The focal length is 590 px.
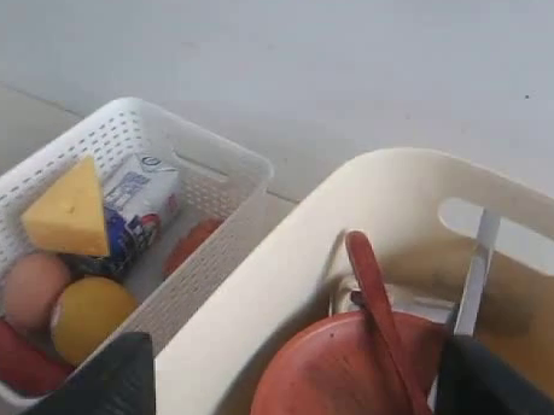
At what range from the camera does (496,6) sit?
12.22 inches

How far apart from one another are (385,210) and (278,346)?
4.06 inches

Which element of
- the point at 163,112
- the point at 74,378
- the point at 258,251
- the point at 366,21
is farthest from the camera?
the point at 163,112

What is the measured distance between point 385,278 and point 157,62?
246 millimetres

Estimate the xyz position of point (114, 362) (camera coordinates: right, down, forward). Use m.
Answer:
(-0.027, 0.026, 0.101)

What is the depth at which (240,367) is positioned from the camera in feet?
1.024

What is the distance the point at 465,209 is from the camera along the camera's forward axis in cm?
36.8

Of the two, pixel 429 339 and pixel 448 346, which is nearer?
pixel 448 346

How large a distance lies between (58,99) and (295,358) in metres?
0.390

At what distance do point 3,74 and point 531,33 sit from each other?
49.6 cm

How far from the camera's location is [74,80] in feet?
1.790

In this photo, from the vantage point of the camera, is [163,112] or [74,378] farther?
[163,112]

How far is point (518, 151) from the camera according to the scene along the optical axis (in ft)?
1.184

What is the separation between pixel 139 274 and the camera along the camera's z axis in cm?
44.3

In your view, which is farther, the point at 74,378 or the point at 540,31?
the point at 540,31

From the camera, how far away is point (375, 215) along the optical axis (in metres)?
0.358

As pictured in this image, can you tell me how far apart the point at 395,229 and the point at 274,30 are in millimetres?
153

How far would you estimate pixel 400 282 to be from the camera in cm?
38.1

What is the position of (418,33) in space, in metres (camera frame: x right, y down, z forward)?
(0.081, -0.101, 0.343)

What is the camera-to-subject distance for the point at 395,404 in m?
0.305

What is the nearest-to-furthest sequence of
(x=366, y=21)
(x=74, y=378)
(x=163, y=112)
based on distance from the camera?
(x=74, y=378) < (x=366, y=21) < (x=163, y=112)

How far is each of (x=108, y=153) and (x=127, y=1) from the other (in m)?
0.113

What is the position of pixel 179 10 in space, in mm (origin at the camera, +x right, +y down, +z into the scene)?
(-69, -139, 425)
